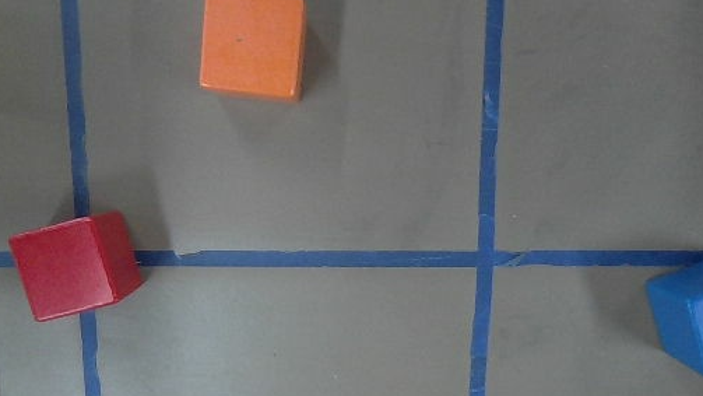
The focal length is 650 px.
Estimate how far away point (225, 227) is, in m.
0.395
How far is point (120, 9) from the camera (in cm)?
37.0
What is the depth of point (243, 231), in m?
0.395
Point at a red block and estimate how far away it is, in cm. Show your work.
Position in the image: (77, 266)
Edges: (22, 280), (133, 251)
Size in pixels = sqrt((133 - 22)^2 + (280 - 251)^2) = 115 px
True size ≈ 6.3 cm
Distance = focal length * true size / size in pixels = 650 * 6.3 / 115 = 35.6 cm
